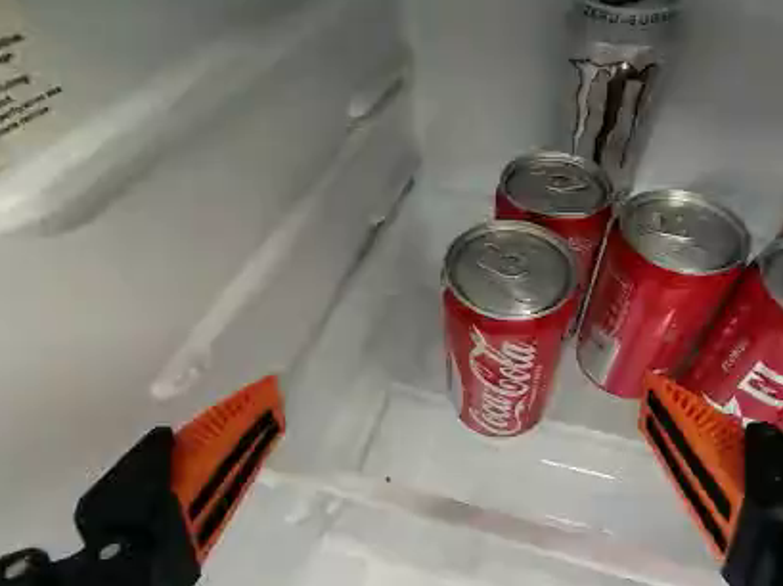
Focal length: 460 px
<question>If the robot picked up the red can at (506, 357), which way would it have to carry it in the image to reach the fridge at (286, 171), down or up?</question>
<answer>Up</answer>
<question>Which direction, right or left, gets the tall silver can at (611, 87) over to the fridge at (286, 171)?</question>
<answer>Left</answer>
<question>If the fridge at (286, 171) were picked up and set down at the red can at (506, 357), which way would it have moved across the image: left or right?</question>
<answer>Right</answer>
